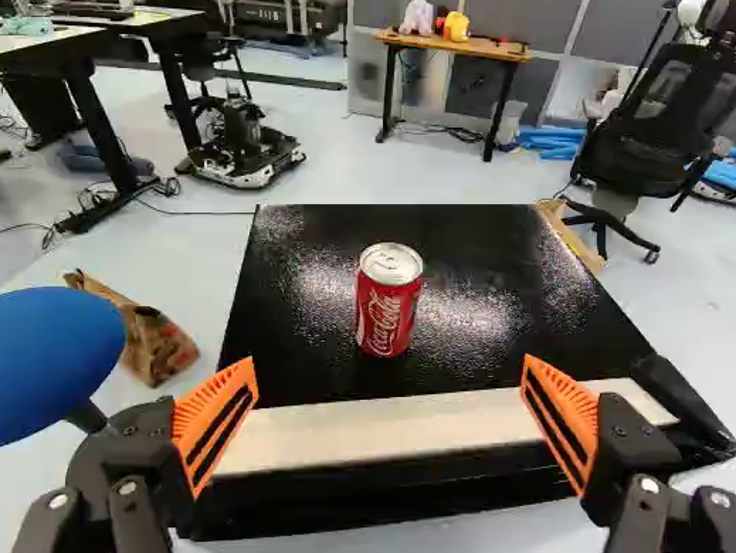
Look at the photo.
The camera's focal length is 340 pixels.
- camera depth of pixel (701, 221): 2186 mm
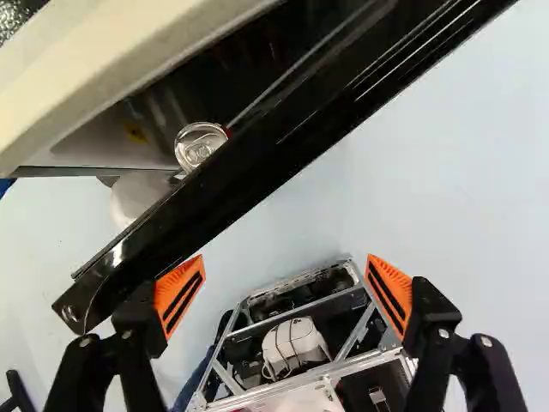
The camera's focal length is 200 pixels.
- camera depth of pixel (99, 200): 955 mm
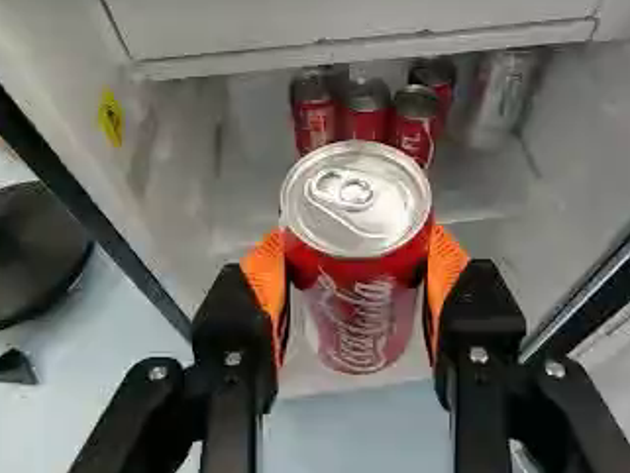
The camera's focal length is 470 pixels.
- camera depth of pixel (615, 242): 422 mm
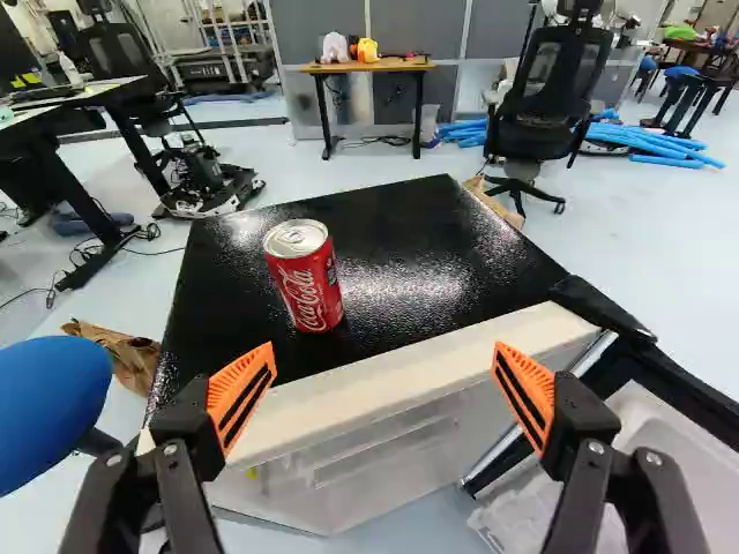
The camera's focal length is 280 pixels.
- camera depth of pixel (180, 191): 1911 mm
